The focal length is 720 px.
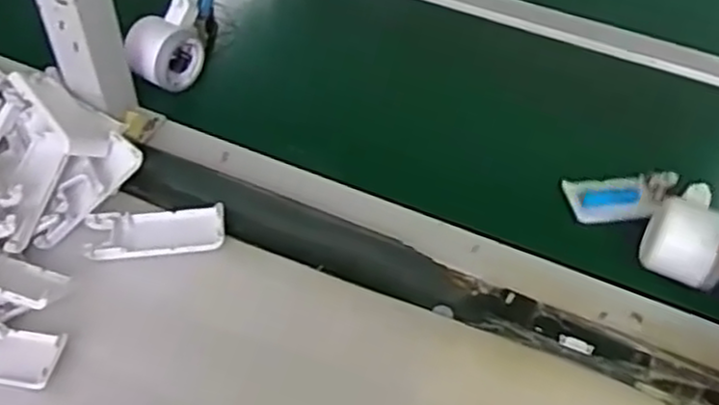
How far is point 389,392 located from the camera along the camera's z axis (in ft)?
1.614

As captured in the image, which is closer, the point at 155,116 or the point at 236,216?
the point at 236,216

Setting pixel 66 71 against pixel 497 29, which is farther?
pixel 497 29

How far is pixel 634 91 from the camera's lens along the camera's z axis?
825mm

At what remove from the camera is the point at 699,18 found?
1873 millimetres

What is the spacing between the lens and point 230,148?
0.626 metres

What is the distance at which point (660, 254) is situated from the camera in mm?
543

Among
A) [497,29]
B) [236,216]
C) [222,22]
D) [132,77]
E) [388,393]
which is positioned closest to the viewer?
[388,393]

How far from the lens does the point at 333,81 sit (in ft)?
2.654

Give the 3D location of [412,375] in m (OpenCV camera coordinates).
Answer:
(0.037, 0.120, 0.498)

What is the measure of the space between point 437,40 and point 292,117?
0.196 meters

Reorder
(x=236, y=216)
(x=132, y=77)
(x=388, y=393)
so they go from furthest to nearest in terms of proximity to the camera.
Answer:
(x=132, y=77) → (x=236, y=216) → (x=388, y=393)

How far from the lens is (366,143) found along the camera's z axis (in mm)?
828

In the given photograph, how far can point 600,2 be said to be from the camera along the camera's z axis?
4.895 ft

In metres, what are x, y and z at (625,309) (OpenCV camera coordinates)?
(0.201, 0.081, 0.547)

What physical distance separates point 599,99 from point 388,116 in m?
0.243

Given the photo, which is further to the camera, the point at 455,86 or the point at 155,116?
the point at 455,86

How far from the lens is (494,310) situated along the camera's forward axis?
21.14 inches

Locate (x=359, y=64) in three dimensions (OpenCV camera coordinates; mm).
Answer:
(-1, -158, 818)

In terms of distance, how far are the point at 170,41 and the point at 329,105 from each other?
0.700ft

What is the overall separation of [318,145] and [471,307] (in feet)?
1.086

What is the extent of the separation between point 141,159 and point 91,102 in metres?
0.072

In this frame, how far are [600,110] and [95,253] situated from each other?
585mm
